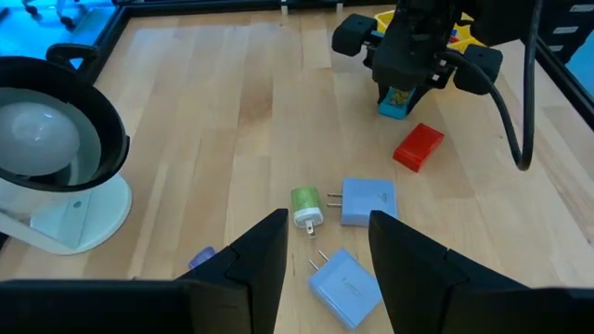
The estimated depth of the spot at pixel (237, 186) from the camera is thirty-six centimetres.
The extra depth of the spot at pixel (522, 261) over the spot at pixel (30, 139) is seven centimetres.
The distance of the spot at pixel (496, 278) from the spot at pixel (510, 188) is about thirty-five centimetres.
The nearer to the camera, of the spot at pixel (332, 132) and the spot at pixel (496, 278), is the spot at pixel (496, 278).
